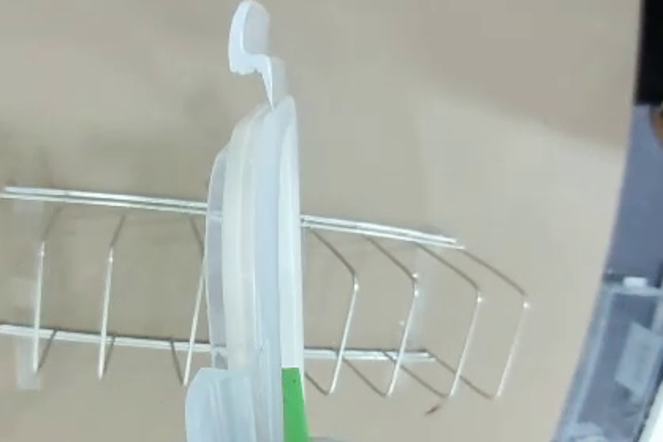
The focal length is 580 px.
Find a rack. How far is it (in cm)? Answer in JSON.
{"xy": [434, 246], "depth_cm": 38.9}
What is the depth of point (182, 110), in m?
0.332
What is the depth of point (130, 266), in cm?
35.3
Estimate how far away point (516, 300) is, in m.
0.418
